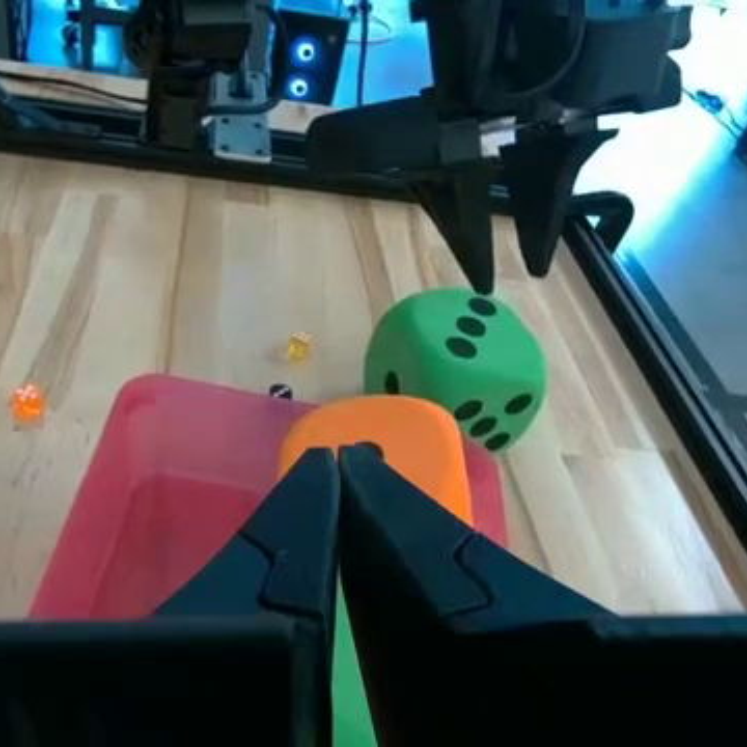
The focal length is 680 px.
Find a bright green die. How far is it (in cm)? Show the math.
Position in the image: (451, 351)
Edge pixels: (381, 321), (542, 397)
Span in the image = √((542 − 381)² + (397 − 321)²) = 178 px
Physical span ≈ 9.8 cm
Distance = focal length × physical span ÷ span in the image = 680 × 9.8 ÷ 178 = 37.4 cm
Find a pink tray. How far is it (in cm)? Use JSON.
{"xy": [179, 476], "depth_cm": 37.0}
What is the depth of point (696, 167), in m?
3.02
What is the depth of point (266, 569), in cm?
6.7
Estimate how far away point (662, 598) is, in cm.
36.5
